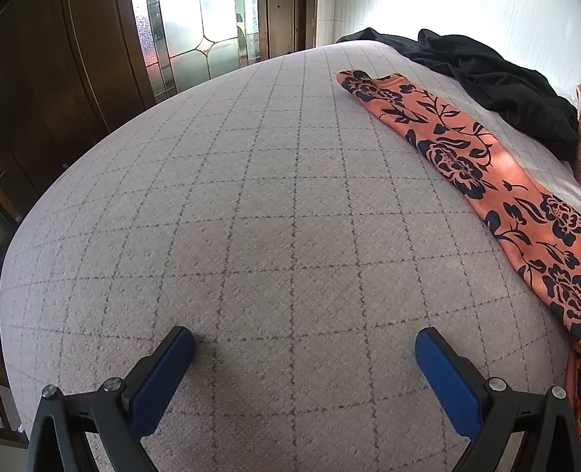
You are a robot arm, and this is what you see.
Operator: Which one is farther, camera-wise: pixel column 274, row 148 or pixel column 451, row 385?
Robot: Pixel column 274, row 148
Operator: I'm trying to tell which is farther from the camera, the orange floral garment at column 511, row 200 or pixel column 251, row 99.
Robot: Pixel column 251, row 99
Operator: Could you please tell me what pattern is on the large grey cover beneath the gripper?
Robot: A grid of dark checked lines
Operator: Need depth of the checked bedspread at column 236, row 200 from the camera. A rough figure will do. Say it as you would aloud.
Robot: Sixteen centimetres
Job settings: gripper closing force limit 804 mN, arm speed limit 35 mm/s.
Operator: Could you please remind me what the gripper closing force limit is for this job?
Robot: The gripper closing force limit is 804 mN.
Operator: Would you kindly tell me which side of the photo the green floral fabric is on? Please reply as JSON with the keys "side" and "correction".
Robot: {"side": "right", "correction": "The floral fabric is orange and black, not green."}
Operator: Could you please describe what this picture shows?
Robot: A two-fingered gripper is held over a bed or similar padded surface with a grey checked cover, with patterned and dark fabric lying on the right and a glass-paned panel in the background.
